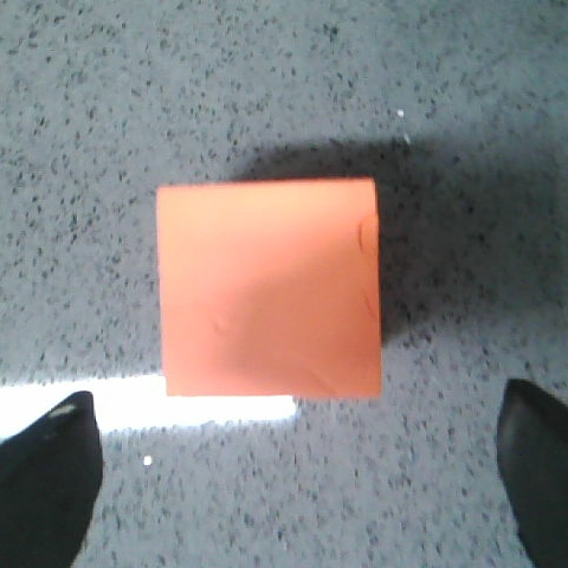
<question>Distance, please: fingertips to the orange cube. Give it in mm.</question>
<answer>53 mm</answer>
